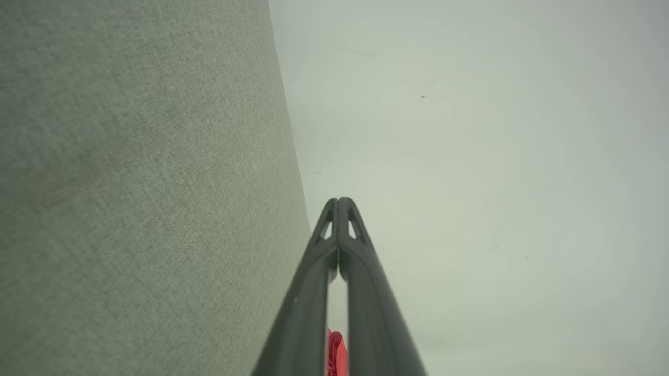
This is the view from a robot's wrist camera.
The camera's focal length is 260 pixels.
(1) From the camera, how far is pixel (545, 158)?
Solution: That's 51.8 cm.
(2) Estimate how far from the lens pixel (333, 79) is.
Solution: I'd estimate 51.1 cm.
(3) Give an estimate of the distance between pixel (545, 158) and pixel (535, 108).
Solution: It's about 11.2 cm.
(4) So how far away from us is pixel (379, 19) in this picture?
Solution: 45.5 cm.
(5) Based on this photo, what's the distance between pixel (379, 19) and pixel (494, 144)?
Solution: Roughly 33.5 cm.
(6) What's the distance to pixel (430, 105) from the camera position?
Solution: Looks like 52.1 cm.
